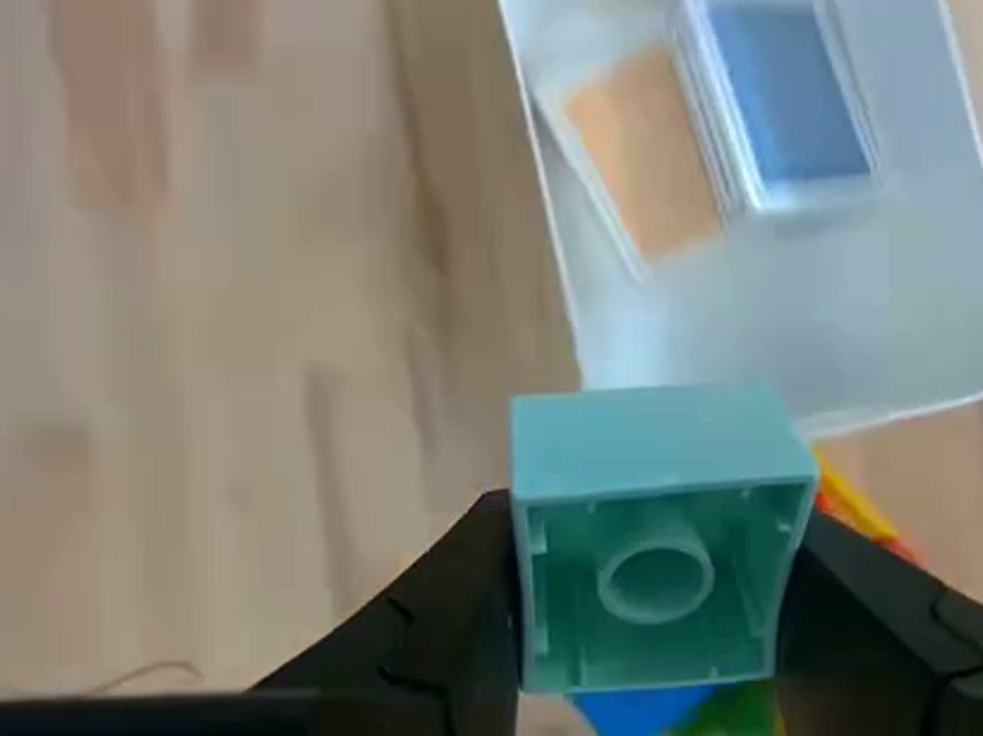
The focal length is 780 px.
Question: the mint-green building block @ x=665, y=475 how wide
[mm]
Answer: 30 mm

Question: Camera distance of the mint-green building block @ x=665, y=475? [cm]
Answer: 8 cm

